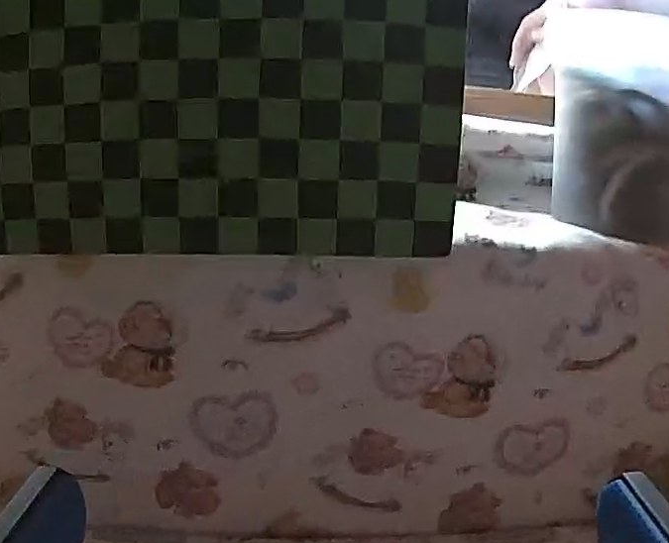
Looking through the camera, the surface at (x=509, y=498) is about 26.2 cm away.
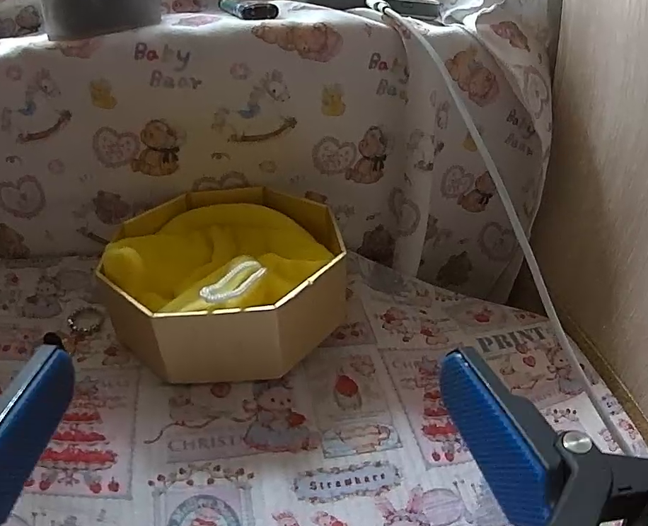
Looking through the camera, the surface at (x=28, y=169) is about 21.2 cm away.
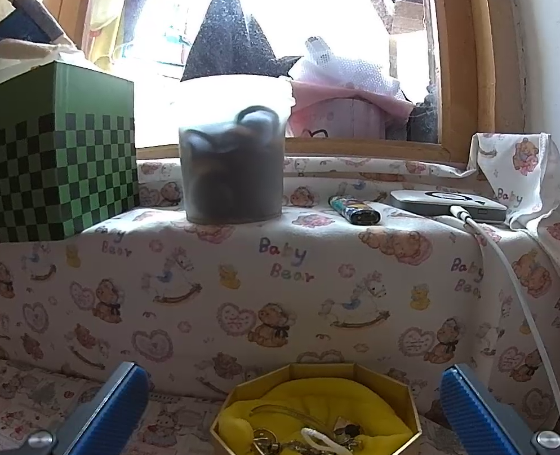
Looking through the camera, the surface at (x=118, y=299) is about 24.1 cm away.
